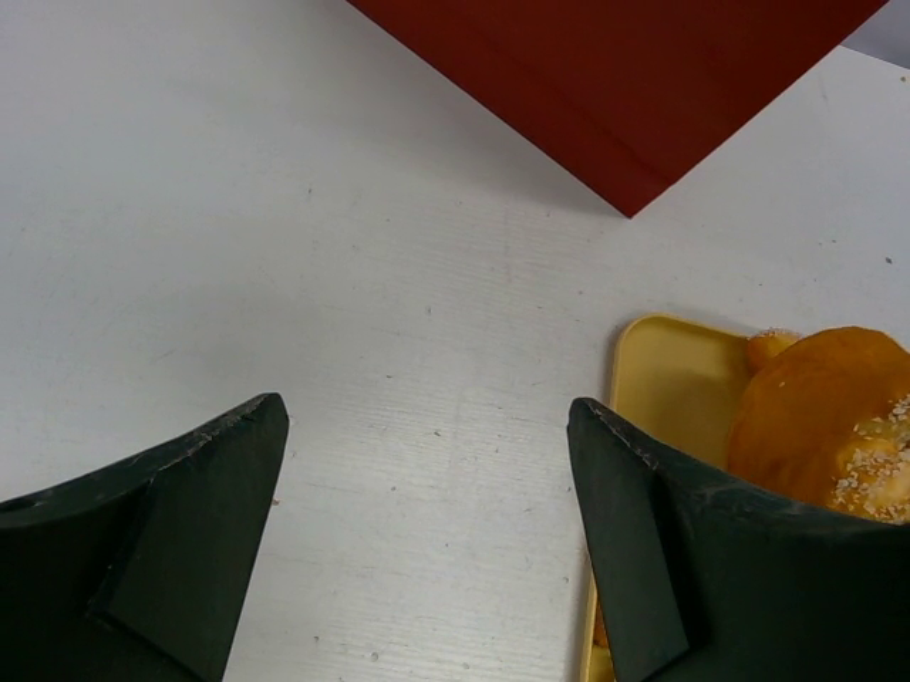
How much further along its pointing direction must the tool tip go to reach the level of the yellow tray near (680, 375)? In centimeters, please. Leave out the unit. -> 15.6
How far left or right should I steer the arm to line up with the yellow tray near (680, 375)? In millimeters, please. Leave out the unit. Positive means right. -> 174
